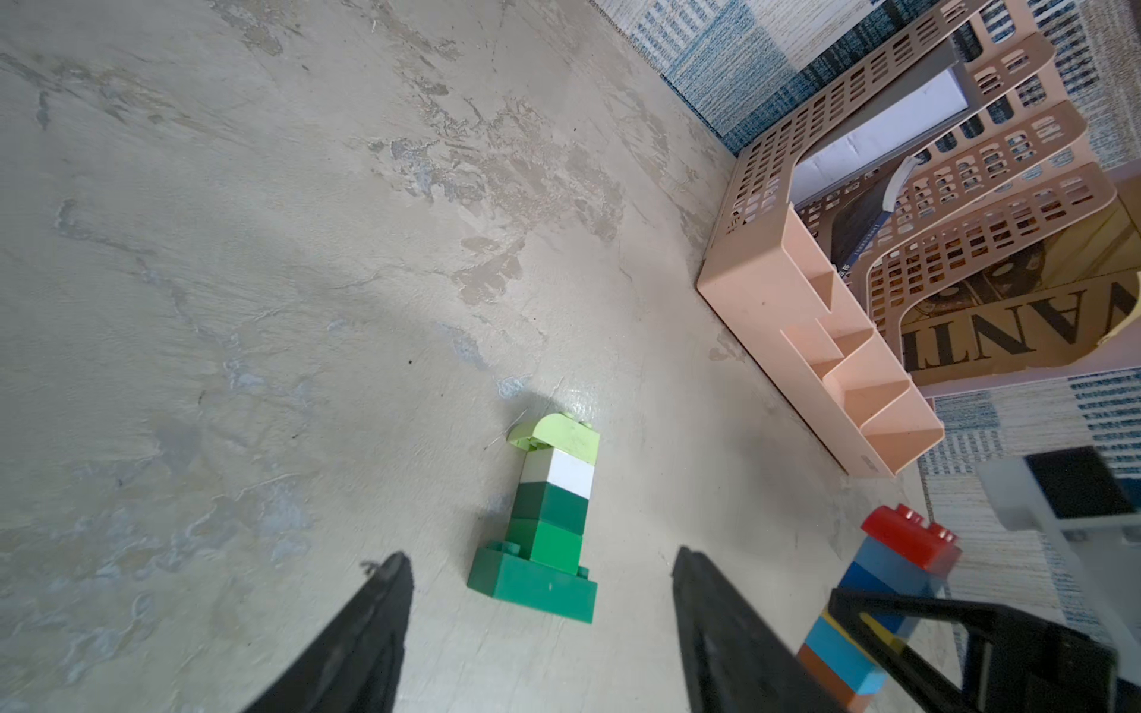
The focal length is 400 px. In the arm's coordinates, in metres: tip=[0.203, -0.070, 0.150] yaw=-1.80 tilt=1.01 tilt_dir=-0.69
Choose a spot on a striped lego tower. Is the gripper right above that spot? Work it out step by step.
Striped lego tower: pixel (525, 570)
Where the gripper would land: (395, 547)
Offset right in the image ~ 0.054 m
Offset up in the image ~ -0.011 m
Image right, in the arm's axes = (cos(yaw), sin(yaw)) = (cos(-1.80), sin(-1.80)) = (-0.227, -0.974)
Image up, in the arm's axes = (-sin(yaw), cos(yaw)) = (0.974, -0.227)
Move = offset right * image right + offset up * image up = 0.054 * (-0.227, -0.974) + (-0.011) * (0.974, -0.227) = (-0.023, -0.050) m
Goal = tip + move = (0.203, -0.070) + (-0.023, -0.050) = (0.180, -0.120) m
Length of the move = sqrt((-0.023)**2 + (-0.050)**2) = 0.055 m
Lined up (within 0.02 m)? 0.055 >= 0.02, so no
